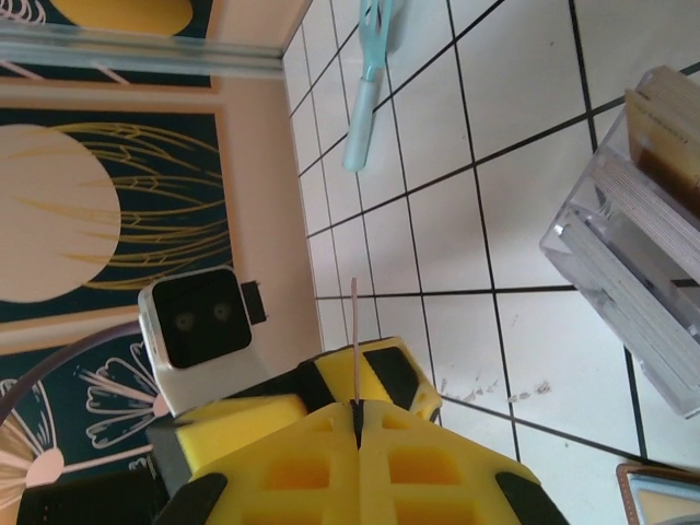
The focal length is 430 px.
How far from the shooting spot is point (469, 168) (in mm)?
343

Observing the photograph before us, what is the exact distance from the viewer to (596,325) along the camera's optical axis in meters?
0.259

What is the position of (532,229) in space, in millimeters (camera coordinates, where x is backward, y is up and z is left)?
(-295, 26, -125)

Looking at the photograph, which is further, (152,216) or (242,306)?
(152,216)

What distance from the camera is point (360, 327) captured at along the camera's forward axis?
564 mm

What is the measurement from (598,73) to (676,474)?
0.723ft

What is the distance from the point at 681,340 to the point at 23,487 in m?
0.764

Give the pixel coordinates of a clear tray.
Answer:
[629, 284]

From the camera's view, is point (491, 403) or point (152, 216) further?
point (152, 216)

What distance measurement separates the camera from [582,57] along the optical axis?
0.246 meters

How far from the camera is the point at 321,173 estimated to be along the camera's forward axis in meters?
0.621

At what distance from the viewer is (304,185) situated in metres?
0.689

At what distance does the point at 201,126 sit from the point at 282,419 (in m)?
0.707

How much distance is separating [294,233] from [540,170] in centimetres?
52.7

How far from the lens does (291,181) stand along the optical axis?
29.79 inches

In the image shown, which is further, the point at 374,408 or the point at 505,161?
the point at 505,161

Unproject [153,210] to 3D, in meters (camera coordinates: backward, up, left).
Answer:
(-0.688, 0.090, 0.314)

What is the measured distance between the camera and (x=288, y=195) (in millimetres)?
770
